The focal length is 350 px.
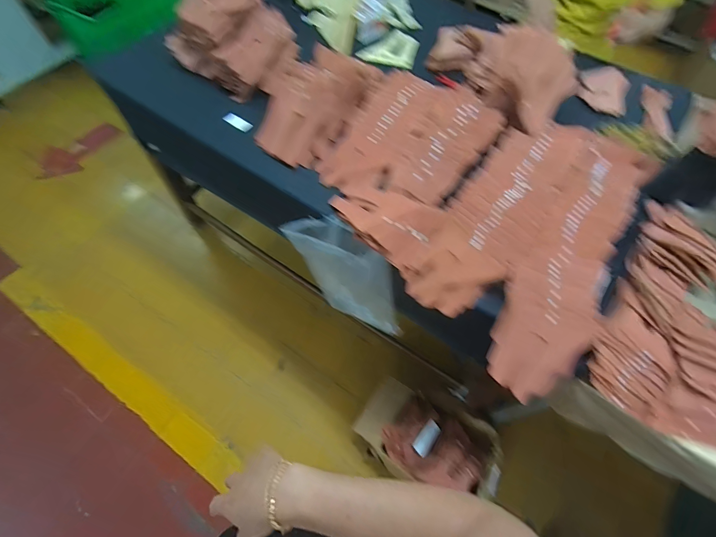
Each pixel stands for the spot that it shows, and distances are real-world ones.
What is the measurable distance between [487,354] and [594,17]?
1.208 meters

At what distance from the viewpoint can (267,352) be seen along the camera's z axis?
4.842 ft

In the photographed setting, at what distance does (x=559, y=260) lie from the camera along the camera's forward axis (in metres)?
0.718

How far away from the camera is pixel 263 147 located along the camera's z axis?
0.887 m

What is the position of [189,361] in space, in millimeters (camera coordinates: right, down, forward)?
(-693, 381, 1457)

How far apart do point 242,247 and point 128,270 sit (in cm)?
53.5

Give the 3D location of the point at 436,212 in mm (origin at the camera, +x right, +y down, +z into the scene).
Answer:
(167, -119, 757)

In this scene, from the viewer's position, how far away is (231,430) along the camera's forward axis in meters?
1.367

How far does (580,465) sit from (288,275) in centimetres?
121.0

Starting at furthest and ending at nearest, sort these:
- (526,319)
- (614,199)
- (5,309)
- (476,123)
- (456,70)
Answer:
(5,309) > (456,70) > (476,123) > (614,199) > (526,319)

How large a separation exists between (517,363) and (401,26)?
107.0 cm

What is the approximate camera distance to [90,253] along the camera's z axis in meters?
1.641

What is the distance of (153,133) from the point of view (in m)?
1.110

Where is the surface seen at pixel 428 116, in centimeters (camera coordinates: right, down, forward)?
(18.0, -39.2, 91.1)

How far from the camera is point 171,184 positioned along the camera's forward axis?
148.0 cm

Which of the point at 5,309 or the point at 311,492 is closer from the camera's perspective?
the point at 311,492

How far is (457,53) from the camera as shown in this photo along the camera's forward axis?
0.986m

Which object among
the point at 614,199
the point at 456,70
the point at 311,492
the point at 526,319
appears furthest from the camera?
the point at 456,70

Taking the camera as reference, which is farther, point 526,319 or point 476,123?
point 476,123

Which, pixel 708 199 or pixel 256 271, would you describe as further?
pixel 256 271

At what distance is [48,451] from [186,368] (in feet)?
1.733

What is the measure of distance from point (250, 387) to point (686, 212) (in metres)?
1.487

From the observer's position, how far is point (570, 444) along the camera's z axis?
113.5 cm
